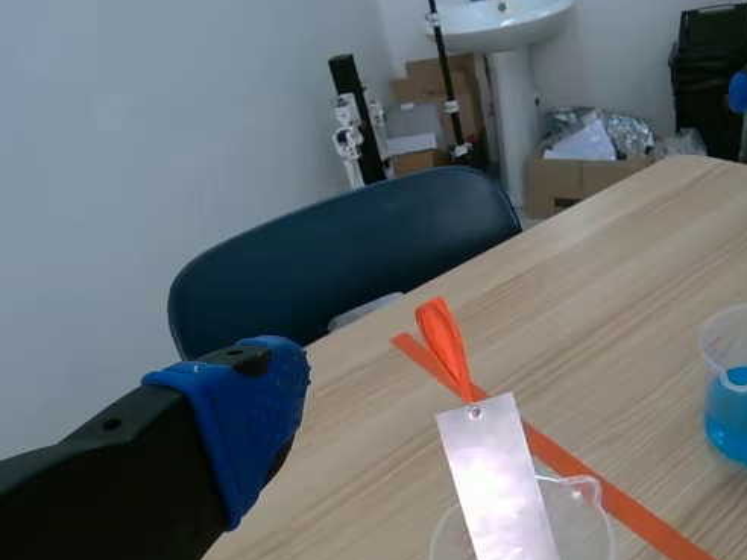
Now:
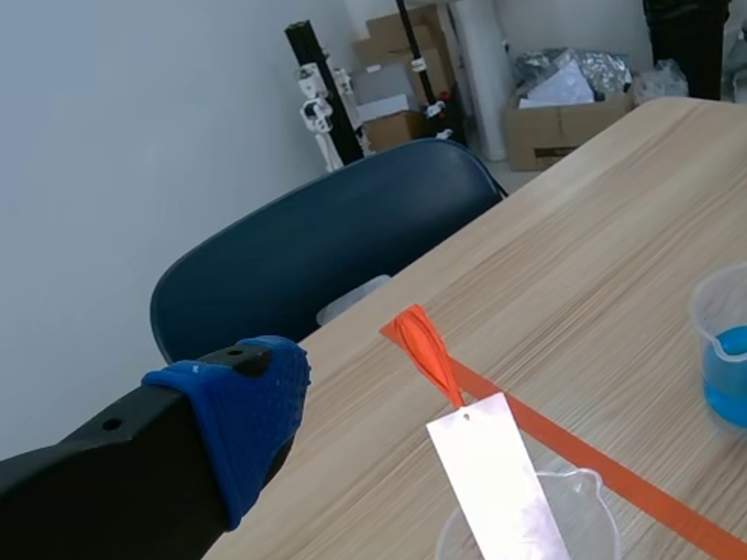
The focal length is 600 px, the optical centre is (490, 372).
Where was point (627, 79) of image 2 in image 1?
[650, 142]
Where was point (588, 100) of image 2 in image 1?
[610, 158]
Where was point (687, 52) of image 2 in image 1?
[708, 123]
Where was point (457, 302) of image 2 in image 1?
[470, 321]
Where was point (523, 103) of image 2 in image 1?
[547, 154]
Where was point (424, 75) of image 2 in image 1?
[455, 116]
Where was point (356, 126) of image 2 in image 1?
[383, 158]
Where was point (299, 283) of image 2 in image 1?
[316, 289]
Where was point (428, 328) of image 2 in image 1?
[448, 321]
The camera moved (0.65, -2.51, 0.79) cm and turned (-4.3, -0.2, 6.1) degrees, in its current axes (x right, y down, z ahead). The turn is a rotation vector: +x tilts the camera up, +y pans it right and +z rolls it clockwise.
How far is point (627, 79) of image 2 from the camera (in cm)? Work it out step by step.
In image 1: (650, 142)
Lens distortion: small
Corrected for the turn = (650, 142) rotated by (4.3, 0.2, -6.1) degrees = (629, 72)
Parallax in y = 72 - 79 = -7 px, too small to triangulate
Depth by eye: about 234.8 cm
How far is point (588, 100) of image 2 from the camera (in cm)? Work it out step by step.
In image 1: (610, 158)
Lens distortion: small
Corrected for the turn = (610, 158) rotated by (4.3, 0.2, -6.1) degrees = (589, 93)
Parallax in y = 93 - 100 = -7 px, too small to triangulate
Depth by eye: about 230.6 cm
